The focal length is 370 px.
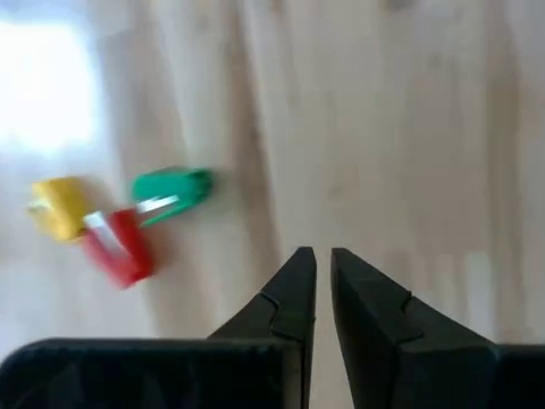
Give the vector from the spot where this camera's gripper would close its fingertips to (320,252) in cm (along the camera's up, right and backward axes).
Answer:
(-0.1, 0.7, -5.5)

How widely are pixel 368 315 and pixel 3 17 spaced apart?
25.5cm

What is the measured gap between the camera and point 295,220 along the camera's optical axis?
0.543 ft

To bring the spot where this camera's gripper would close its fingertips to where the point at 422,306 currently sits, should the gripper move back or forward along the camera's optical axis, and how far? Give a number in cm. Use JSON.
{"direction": "back", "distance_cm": 4.0}

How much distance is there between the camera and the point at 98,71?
0.635 ft

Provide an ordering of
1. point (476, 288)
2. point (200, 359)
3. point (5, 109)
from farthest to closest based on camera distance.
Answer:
point (5, 109) > point (476, 288) > point (200, 359)

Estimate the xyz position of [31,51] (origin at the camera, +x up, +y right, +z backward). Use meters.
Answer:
(0.085, -0.134, -0.209)

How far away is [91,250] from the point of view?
199mm

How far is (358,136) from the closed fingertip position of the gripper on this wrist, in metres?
0.064

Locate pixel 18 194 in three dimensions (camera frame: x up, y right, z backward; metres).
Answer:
(0.006, -0.160, -0.237)

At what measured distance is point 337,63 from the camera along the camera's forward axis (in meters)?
0.145

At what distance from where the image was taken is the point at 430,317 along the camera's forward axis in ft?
0.211

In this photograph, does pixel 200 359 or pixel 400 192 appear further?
pixel 400 192

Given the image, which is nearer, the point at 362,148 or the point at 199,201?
the point at 362,148

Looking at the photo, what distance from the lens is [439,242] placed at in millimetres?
143

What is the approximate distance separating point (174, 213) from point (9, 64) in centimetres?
14.3

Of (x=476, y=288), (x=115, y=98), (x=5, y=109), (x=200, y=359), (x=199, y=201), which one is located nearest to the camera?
(x=200, y=359)

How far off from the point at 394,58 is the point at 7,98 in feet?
0.727

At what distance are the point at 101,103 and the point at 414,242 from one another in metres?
0.170

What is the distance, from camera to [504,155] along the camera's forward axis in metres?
0.128

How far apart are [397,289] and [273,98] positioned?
0.107 metres

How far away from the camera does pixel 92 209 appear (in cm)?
21.4

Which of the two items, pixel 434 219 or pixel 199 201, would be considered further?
pixel 199 201

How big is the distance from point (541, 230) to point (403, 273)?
52 mm

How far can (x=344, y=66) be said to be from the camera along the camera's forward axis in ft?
0.474

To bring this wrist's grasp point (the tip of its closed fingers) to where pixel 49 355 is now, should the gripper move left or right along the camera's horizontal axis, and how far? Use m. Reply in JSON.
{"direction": "left", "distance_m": 0.036}

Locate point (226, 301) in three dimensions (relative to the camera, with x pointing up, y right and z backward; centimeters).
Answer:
(-5.0, -2.3, -19.0)
